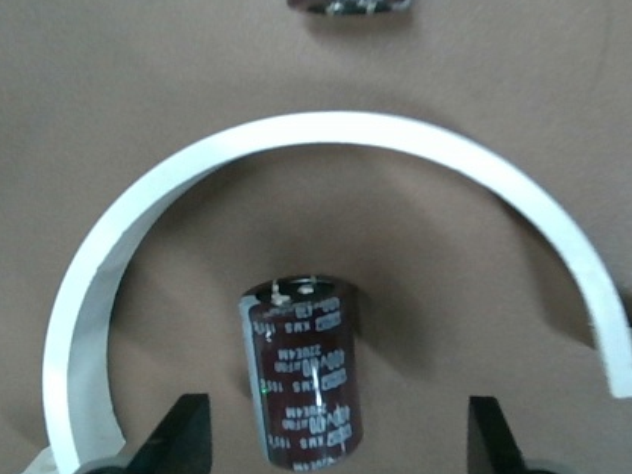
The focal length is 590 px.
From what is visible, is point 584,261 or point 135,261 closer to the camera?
point 584,261

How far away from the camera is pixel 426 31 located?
15.4 cm

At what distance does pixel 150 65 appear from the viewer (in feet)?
0.548

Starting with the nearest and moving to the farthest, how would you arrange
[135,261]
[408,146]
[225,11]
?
[408,146] < [225,11] < [135,261]

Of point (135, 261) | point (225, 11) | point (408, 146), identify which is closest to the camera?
point (408, 146)

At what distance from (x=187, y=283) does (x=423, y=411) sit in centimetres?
8.2

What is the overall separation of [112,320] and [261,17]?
0.334ft

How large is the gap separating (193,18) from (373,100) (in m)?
0.054

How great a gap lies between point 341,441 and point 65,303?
0.270 ft

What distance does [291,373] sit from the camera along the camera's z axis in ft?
0.512

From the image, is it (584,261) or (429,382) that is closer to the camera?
(584,261)

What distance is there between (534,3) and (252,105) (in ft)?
0.266

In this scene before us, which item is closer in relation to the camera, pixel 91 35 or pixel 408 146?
pixel 408 146

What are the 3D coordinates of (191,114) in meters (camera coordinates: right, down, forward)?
(-0.035, -0.035, 0.169)

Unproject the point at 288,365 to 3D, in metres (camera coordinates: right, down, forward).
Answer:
(-0.007, 0.033, 0.156)

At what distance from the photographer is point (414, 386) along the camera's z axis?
17.9 cm

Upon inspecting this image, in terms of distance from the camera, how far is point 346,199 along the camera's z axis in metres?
0.168

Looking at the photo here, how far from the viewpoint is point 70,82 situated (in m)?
0.172

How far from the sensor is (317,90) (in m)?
0.162

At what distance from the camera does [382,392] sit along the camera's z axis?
0.182 metres

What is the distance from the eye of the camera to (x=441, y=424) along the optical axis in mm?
181

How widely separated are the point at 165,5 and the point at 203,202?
0.055m

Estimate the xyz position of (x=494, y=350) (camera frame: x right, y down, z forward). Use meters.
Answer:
(0.054, 0.034, 0.173)
